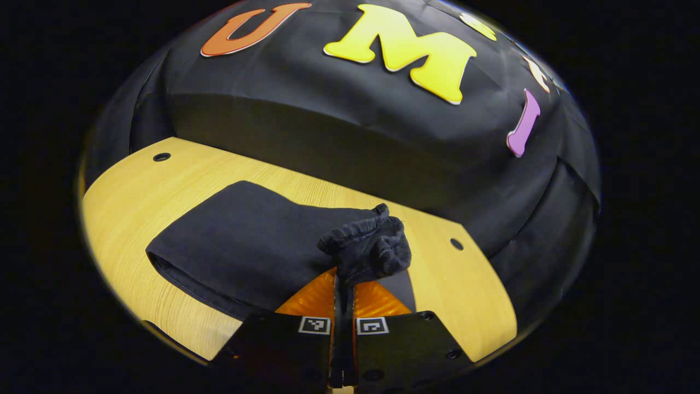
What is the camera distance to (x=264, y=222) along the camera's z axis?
20.8 cm

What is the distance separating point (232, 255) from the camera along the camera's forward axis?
141 mm

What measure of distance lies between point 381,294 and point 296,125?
0.366 metres

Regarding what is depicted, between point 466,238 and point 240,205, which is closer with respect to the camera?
point 240,205

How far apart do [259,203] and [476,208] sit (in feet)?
2.108

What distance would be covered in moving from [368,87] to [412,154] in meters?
0.199

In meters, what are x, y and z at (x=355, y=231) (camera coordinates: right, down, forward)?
(0.005, 0.028, 0.138)

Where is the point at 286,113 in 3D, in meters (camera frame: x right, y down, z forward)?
(-0.132, -0.207, 0.307)

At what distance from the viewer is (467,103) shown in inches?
11.11

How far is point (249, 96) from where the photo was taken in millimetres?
266

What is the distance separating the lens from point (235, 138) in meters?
0.338

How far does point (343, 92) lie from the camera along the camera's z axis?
289 mm

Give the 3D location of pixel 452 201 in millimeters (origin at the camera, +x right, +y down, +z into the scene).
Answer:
(322, 1, 478)

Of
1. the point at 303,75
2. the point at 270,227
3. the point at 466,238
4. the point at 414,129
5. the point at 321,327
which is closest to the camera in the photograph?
the point at 321,327

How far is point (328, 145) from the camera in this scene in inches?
14.37

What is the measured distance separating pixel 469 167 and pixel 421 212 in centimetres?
21.2

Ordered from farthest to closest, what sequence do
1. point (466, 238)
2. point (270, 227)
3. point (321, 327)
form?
point (466, 238) → point (270, 227) → point (321, 327)

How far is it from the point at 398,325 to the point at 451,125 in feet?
1.433

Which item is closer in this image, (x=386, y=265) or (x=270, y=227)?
(x=386, y=265)

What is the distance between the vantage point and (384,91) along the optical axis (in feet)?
0.952

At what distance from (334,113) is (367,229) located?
0.292 metres

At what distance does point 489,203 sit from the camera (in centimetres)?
49.2

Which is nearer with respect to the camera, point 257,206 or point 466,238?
point 257,206
